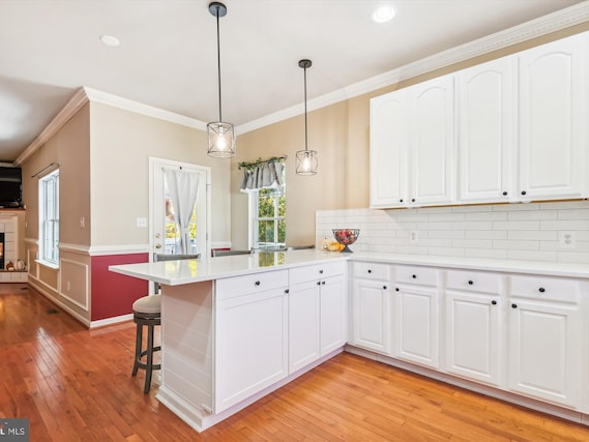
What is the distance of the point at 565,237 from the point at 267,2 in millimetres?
2745

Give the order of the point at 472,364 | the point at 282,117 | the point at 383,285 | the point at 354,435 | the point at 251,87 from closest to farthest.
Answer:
the point at 354,435, the point at 472,364, the point at 383,285, the point at 251,87, the point at 282,117

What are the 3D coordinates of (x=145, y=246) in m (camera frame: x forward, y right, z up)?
(4.06, -1.97, -0.34)

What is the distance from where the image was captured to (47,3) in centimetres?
217

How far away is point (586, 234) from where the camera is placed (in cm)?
223

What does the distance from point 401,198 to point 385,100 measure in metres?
0.93

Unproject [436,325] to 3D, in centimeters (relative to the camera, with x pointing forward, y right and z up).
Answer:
(239, 108, -80)

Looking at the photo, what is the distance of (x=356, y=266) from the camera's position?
287 centimetres

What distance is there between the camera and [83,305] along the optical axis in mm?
3791

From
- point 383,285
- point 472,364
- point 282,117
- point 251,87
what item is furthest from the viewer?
point 282,117

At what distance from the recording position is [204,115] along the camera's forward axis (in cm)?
443

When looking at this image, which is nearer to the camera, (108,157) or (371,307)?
(371,307)

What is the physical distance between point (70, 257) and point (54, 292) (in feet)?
3.81

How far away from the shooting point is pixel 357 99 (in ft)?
11.5

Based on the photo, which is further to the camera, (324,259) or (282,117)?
(282,117)

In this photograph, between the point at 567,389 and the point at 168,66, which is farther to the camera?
the point at 168,66

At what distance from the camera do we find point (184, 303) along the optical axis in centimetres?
197

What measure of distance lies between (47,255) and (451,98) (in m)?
6.75

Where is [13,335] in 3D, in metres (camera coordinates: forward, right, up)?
(3.37, -3.10, -1.27)

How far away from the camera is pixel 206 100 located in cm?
392

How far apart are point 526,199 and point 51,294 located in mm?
6387

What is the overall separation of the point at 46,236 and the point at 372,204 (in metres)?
5.93

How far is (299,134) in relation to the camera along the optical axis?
408 centimetres
